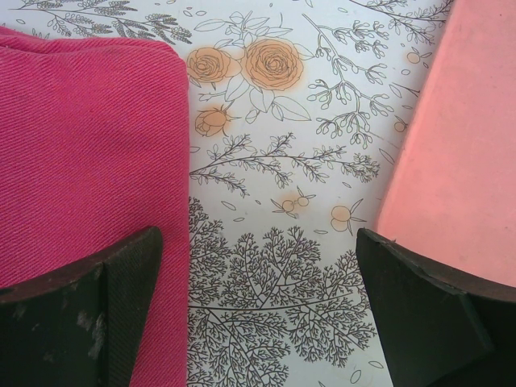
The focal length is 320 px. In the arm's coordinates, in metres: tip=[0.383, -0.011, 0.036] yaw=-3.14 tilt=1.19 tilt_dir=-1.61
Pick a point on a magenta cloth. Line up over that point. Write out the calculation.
Magenta cloth: pixel (93, 109)
Spot straight below the gripper: (253, 242)
Gap right in the picture ≈ -0.080 m
Gap up in the picture ≈ 0.056 m
Picture right, in the arm's axes = (cos(yaw), sin(yaw)) = (cos(-3.14), sin(-3.14)) = (-1.000, -0.002)
Picture up, in the arm's axes = (-sin(yaw), cos(yaw)) = (0.002, -1.000)
Move = gap right * picture right + gap up * picture up = -0.080 * (-1.000, -0.002) + 0.056 * (0.002, -1.000) = (0.080, -0.056) m
Goal = tip + move = (0.383, -0.011) + (0.080, -0.056) = (0.463, -0.067) m
Distance to move = sqrt(0.080^2 + (-0.056)^2) = 0.098 m
Lined up before the move (within 0.02 m)? 0.098 >= 0.02, so no
